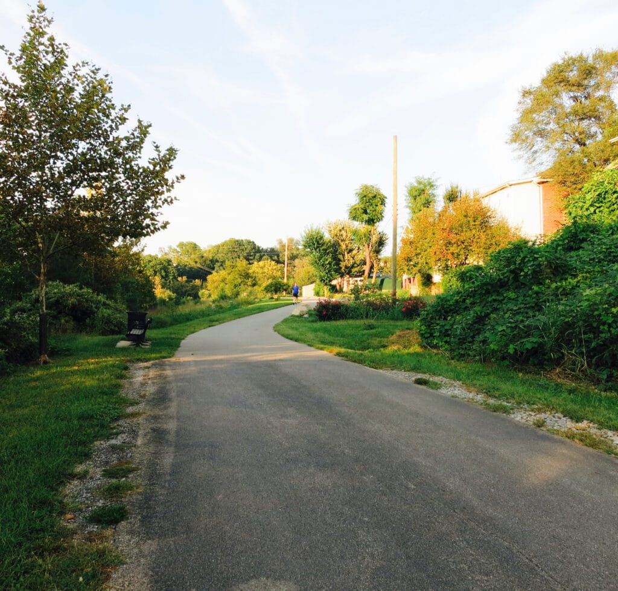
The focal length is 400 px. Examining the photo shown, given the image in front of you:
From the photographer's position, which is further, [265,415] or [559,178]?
[559,178]

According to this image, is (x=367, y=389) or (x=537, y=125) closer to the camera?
(x=367, y=389)

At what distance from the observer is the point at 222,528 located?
272cm

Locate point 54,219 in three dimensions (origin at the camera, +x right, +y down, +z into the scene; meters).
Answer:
(-5.58, -1.66, 8.74)

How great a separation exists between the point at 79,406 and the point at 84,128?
6.16 metres

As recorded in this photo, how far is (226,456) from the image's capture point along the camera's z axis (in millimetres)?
3947

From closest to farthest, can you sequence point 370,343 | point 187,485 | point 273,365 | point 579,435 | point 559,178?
point 187,485, point 579,435, point 273,365, point 370,343, point 559,178

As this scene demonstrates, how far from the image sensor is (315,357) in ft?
33.7

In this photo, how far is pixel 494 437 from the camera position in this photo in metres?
4.57

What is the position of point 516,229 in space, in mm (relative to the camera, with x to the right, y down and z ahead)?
(15053, -4798, 28984)

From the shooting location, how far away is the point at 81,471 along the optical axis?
3596 mm

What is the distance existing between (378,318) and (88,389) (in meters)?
15.0

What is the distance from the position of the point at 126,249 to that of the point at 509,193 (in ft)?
96.3

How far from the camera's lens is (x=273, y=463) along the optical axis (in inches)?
149

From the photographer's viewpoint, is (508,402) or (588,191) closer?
(508,402)

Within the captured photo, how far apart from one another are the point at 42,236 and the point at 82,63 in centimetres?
390

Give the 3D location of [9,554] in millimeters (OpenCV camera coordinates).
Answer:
(-1760, 1526, 2350)

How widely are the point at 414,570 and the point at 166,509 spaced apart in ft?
5.91

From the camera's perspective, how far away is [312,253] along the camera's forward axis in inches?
1759

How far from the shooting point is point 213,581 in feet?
7.30

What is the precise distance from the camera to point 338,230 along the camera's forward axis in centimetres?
4594

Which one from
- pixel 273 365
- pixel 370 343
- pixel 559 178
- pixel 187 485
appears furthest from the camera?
pixel 559 178

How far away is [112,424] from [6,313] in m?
6.03
